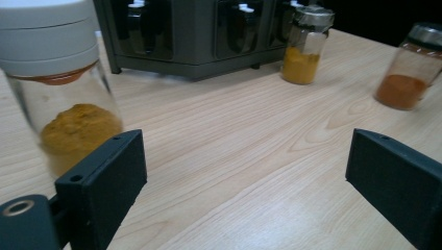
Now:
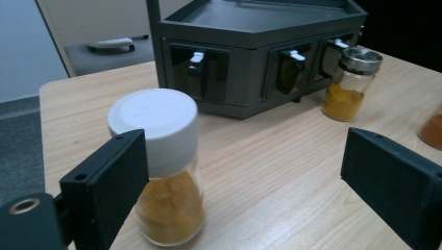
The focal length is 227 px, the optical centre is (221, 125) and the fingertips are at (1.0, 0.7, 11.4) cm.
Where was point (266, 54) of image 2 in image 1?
[211, 3]
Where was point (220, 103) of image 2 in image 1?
[168, 61]
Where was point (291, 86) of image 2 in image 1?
[243, 42]
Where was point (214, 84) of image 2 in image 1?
[160, 40]
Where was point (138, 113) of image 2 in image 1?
out of view
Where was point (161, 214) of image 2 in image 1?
[63, 142]
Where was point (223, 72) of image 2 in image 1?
[165, 21]
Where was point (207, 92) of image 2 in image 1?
[154, 50]
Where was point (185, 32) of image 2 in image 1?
out of view
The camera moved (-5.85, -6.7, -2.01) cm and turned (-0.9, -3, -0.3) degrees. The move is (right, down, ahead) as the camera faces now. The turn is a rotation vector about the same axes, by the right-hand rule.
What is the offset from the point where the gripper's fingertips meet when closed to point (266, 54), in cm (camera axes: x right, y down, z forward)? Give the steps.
Match in image 1: (211, 3)
Lens distortion: small
With the camera's turn undone = (211, 3) rotated by (0.9, 3, 0.3) degrees = (224, -2)
Parallax in y = -2 − 54 = -56 px
Pixels from centre = -2 − 125 = -127 px
Depth = (focal length × move down − pixels from centre × move ahead) ÷ parallax = (227 × (-6.7) − (-127) × (-2.01)) ÷ (-56) = (-1520.9 − 255.27) ÷ (-56) = -1776.17 ÷ (-56) = 31.7 cm
Right of the camera = (x − centre x) × depth ÷ focal length = (266 − 221) × 31.7 ÷ 227 = 6.3 cm
Down from the camera = (y − centre y) × depth ÷ focal length = (54 − 125) × 31.7 ÷ 227 = -9.9 cm
Offset = (right, down, depth) − fingertips = (6.3, -9.9, 31.7) − (1.0, 0.7, 11.4) = (5.3, -10.6, 20.3) cm
Is that point where the fingertips would close? no
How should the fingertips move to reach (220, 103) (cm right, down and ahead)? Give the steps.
Match in image 1: (168, 61)
Lens distortion: small
With the camera's turn undone = (168, 61) rotated by (0.9, 3, 0.3) degrees = (181, 58)
Parallax in y = 58 − 103 = -45 px
Pixels from centre = 58 − 125 = -67 px
Depth = (focal length × move down − pixels from centre × move ahead) ÷ parallax = (227 × (-6.7) − (-67) × (-2.01)) ÷ (-45) = (-1520.9 − 134.67) ÷ (-45) = -1655.57 ÷ (-45) = 36.8 cm
Right of the camera = (x − centre x) × depth ÷ focal length = (220 − 221) × 36.8 ÷ 227 = -0.2 cm
Down from the camera = (y − centre y) × depth ÷ focal length = (103 − 125) × 36.8 ÷ 227 = -3.6 cm
Offset = (right, down, depth) − fingertips = (-0.2, -3.6, 36.8) − (1.0, 0.7, 11.4) = (-1.2, -4.3, 25.4) cm
Is that point where the fingertips would close? no
